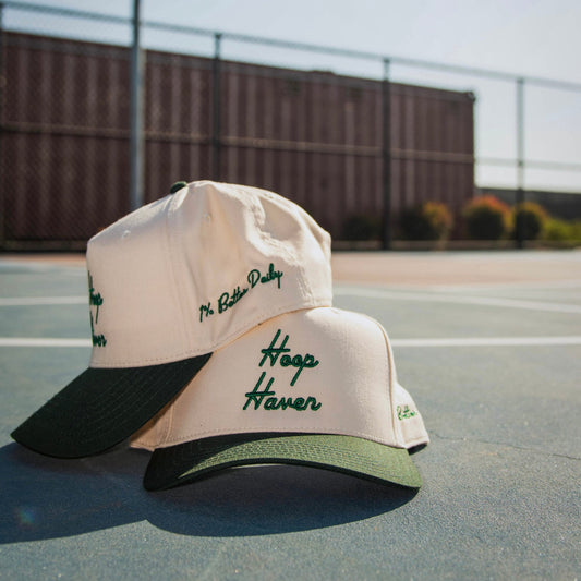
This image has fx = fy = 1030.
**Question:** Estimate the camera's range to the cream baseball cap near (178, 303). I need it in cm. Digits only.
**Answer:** 70.8

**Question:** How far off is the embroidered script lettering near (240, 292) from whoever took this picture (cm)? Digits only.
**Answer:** 71.4

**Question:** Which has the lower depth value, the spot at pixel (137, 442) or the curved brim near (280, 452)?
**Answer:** curved brim near (280, 452)

